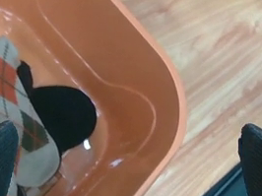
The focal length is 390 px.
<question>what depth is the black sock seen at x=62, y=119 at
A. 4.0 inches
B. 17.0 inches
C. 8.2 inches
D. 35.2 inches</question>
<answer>B</answer>
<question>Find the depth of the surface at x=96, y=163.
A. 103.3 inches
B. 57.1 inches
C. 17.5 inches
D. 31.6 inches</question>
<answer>C</answer>
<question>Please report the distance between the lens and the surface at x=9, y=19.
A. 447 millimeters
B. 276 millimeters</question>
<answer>A</answer>
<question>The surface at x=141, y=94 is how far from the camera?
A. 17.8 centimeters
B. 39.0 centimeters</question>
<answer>B</answer>
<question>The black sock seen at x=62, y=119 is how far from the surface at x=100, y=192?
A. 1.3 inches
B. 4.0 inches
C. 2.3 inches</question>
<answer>B</answer>
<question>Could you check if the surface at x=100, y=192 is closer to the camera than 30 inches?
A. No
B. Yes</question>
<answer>B</answer>
